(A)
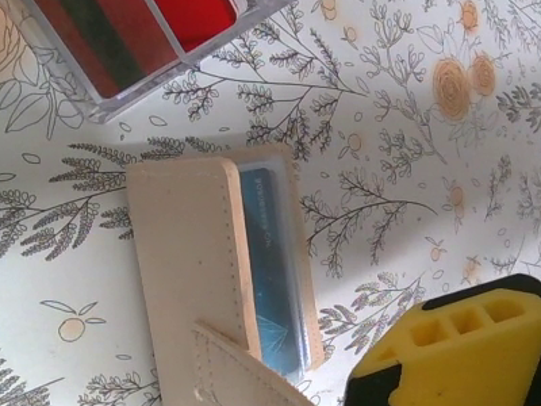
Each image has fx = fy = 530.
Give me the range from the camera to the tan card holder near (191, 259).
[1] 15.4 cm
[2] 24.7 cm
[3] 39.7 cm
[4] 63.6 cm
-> [1]
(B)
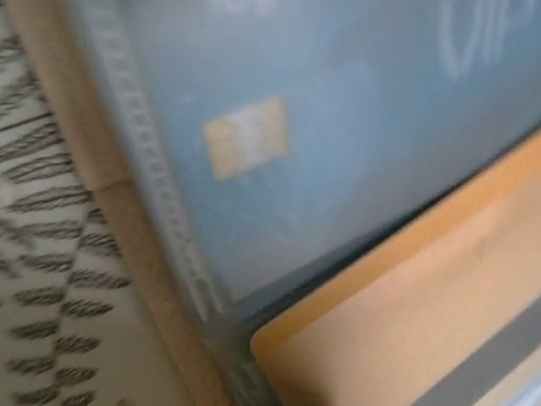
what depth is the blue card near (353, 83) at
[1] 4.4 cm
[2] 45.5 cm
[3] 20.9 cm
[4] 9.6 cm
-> [4]
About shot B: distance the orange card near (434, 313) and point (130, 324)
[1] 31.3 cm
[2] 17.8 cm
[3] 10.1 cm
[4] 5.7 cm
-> [4]
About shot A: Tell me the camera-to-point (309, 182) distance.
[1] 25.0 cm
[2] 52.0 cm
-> [1]
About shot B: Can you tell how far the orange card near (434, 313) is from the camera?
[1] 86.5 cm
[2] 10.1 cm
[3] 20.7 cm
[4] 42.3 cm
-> [2]
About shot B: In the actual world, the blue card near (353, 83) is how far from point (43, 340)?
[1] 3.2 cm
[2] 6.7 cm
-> [2]
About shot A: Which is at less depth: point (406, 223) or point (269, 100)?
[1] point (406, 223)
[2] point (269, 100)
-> [2]
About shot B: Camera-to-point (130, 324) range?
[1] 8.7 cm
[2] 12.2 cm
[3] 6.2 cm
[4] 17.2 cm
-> [1]
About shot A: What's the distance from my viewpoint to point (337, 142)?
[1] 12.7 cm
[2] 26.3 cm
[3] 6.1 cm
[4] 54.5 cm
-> [2]
